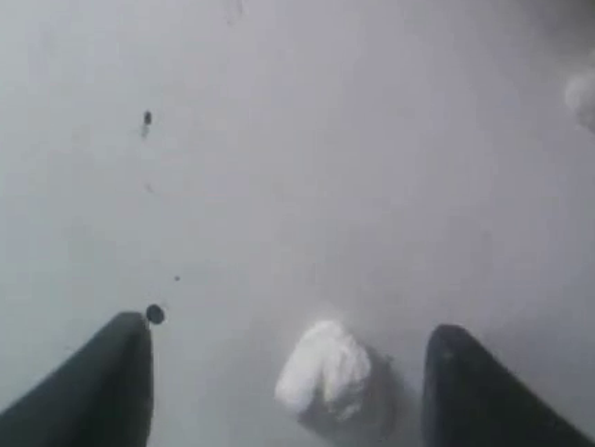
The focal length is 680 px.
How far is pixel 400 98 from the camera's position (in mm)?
133

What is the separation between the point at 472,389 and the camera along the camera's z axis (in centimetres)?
9.6

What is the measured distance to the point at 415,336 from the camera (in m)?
0.140

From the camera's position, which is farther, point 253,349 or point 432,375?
point 253,349

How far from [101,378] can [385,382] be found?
6.8 cm

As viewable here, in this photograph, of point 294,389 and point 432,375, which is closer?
point 432,375

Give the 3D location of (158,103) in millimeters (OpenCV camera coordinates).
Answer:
(-29, -25, 142)

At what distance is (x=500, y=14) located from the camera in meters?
0.128

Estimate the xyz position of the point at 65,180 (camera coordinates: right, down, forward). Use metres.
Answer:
(-0.050, -0.009, 0.148)

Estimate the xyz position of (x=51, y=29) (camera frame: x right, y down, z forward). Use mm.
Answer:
(-52, -41, 143)

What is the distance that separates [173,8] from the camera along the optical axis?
5.44 inches

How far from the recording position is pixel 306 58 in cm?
13.5

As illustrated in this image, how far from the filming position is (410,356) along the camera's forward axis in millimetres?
141

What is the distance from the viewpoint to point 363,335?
142 mm

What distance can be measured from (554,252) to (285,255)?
2.07 inches

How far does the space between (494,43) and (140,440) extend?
0.095m

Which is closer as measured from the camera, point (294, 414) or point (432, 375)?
point (432, 375)

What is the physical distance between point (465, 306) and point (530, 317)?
12mm

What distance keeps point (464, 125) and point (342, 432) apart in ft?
0.224

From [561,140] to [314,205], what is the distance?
4.9 cm

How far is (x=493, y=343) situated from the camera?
0.451 feet
